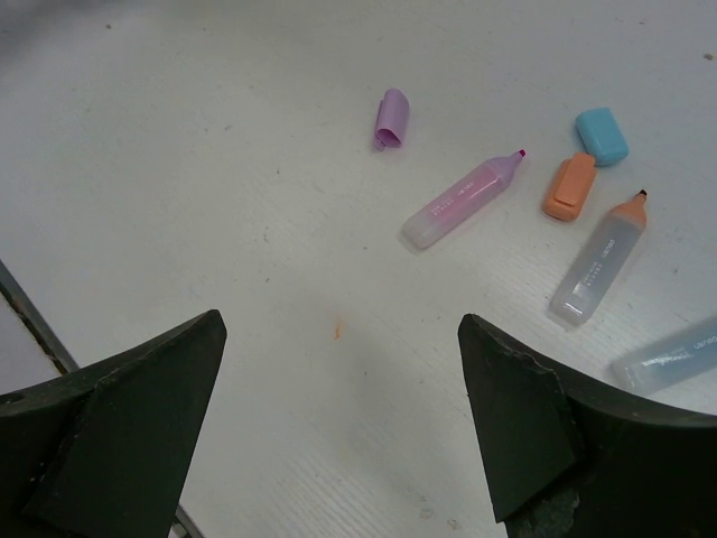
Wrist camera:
Q: Need depth of the pink marker at 491,178 from the camera. Measure in mm. A rough figure will do.
A: 299
Q: Measure the width of the pink marker at 491,178 from the image. Measure in mm. A rough figure will do.
A: 23
Q: How wide should I open the fingers to get around the small blue cap at 598,129? Measure in mm. A rough figure will do.
A: 23
